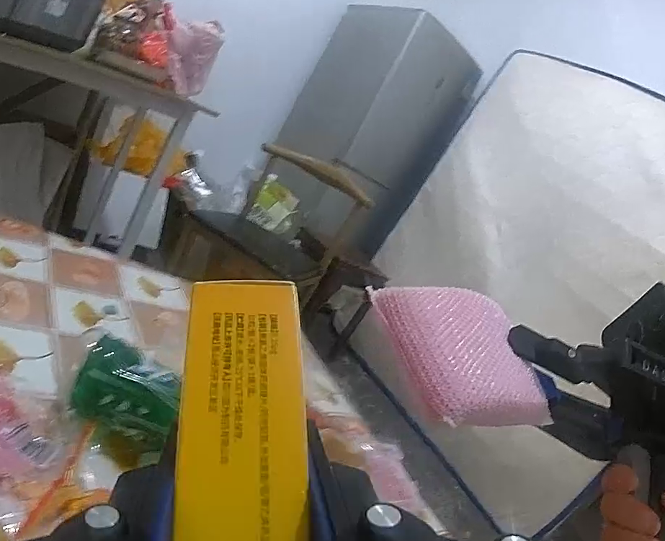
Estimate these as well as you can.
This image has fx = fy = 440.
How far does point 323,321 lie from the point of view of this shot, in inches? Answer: Close to 85.7in.
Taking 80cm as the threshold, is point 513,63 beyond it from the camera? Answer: Yes.
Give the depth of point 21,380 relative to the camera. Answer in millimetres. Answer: 287mm from the camera.
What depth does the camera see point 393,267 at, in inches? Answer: That's 83.5in.
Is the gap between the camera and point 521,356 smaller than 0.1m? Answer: No.
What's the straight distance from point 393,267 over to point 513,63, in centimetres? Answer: 128.9cm
